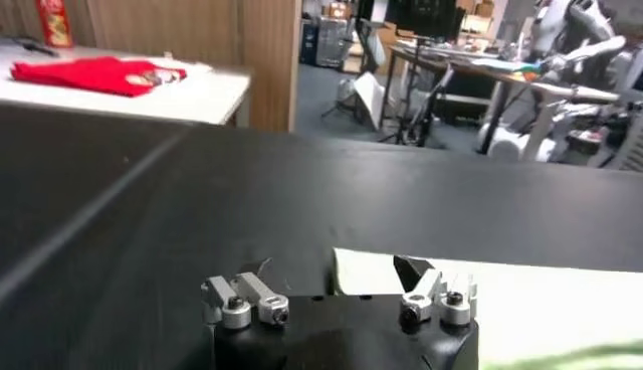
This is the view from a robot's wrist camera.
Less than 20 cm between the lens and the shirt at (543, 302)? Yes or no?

no

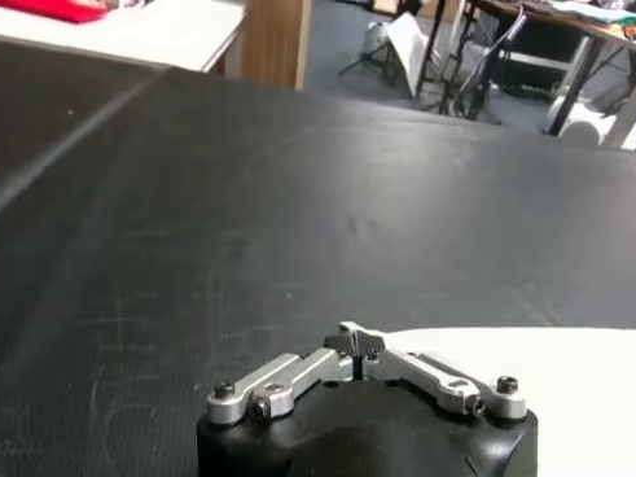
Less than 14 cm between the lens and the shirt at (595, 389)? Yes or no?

no

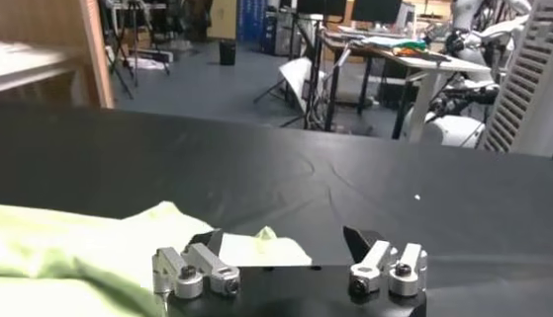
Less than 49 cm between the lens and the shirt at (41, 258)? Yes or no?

yes

